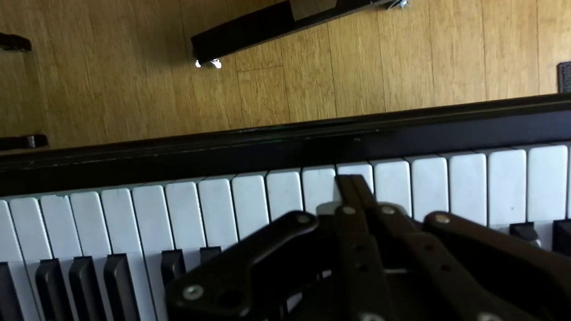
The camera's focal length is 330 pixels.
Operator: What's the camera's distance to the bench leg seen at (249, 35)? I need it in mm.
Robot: 773
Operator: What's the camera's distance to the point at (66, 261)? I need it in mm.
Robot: 242
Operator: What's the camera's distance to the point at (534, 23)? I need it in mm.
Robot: 866
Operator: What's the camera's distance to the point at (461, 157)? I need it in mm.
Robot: 206
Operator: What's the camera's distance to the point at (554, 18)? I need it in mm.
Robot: 859
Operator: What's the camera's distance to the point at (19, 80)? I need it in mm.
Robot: 1017
